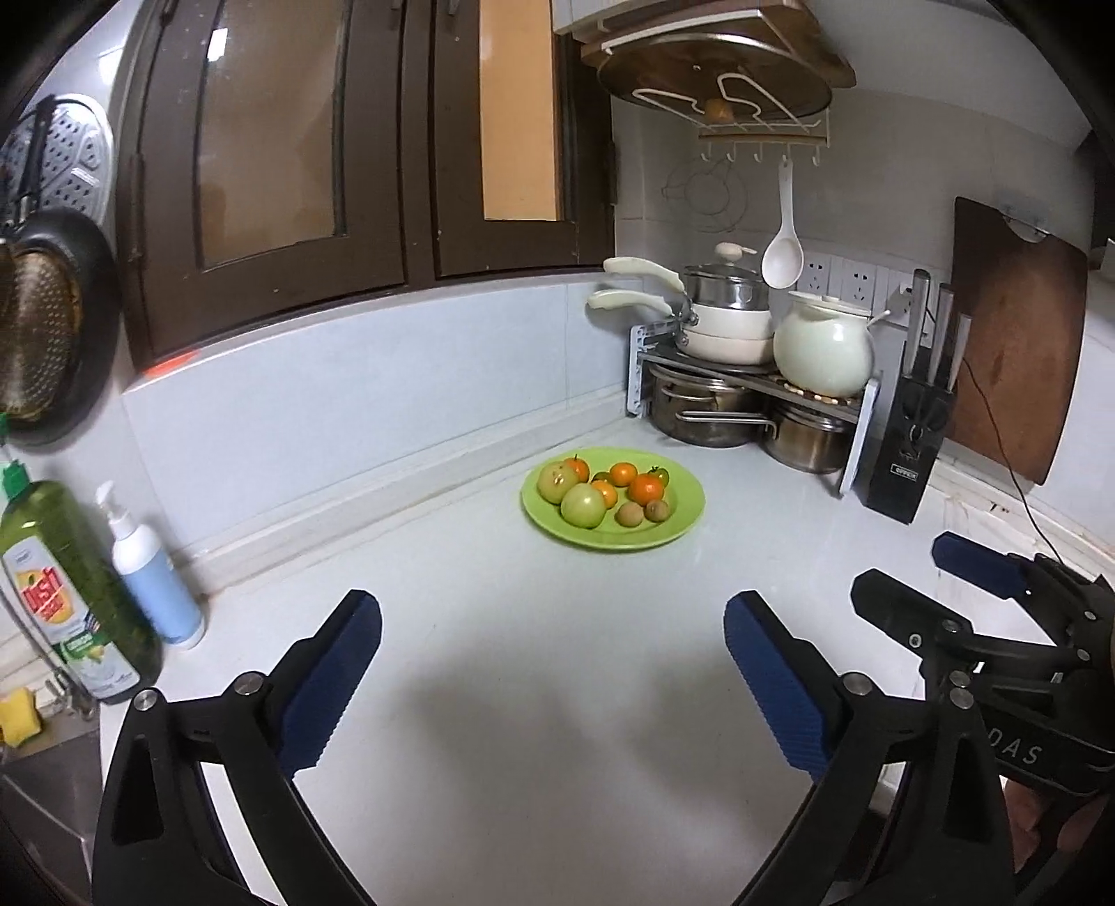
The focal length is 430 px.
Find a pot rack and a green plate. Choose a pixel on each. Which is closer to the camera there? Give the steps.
Pot rack: pixel (652, 341), depth ≈ 69.7 cm
Green plate: pixel (683, 492), depth ≈ 52.0 cm
Depths: 52.0 < 69.7
Answer: green plate
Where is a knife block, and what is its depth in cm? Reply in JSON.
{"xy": [919, 419], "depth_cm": 39.1}
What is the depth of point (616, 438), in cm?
69.1
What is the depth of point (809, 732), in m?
0.061
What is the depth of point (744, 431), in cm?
64.7
